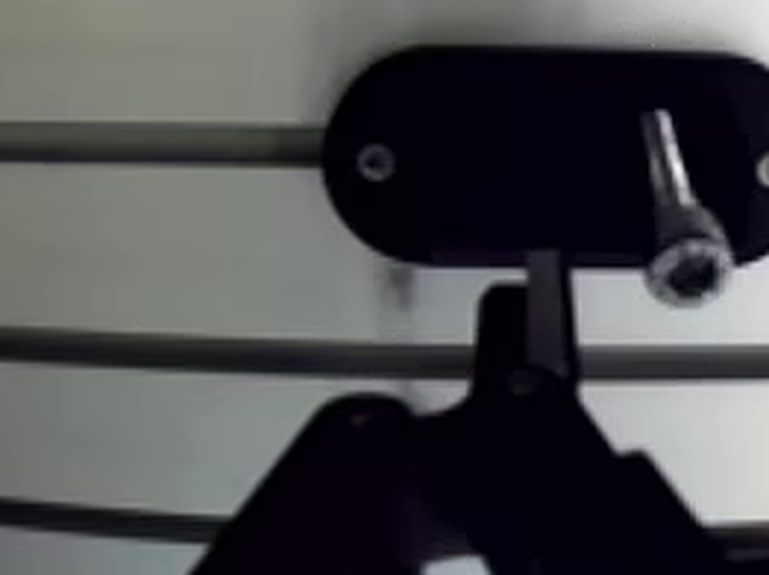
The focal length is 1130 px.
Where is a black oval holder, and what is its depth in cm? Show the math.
Location: (576, 156)
Edges: (572, 51), (572, 262)
Size in pixels = 262 - 51 = 211 px
Physical size: about 4.3 cm
Distance = focal length * physical size / size in pixels = 1130 * 4.3 / 211 = 23.0 cm
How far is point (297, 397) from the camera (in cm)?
25.5
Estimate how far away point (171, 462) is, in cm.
25.9
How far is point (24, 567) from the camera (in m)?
0.269
